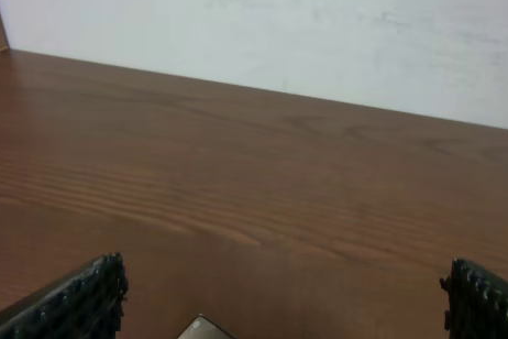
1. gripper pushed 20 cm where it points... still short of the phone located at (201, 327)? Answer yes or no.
No.
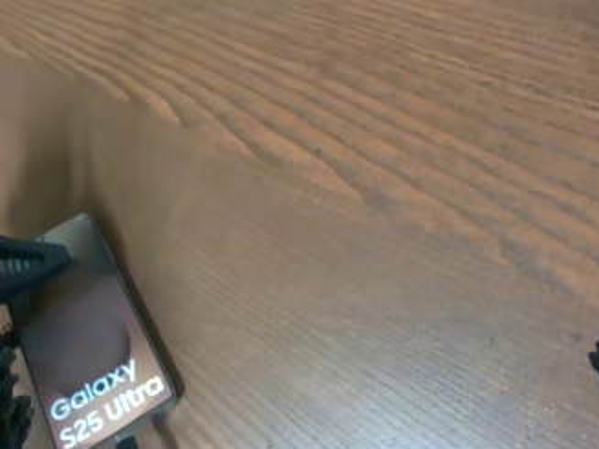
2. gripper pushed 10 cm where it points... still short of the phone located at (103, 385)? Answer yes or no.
Yes.
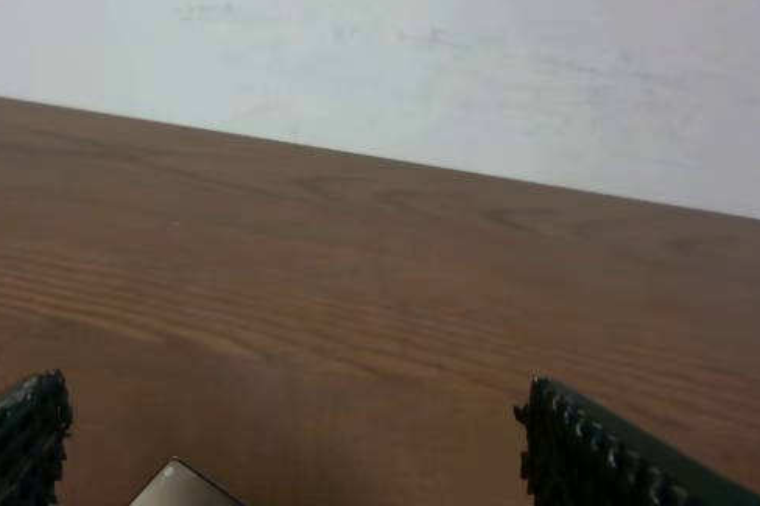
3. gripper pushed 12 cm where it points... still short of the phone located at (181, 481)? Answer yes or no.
No.
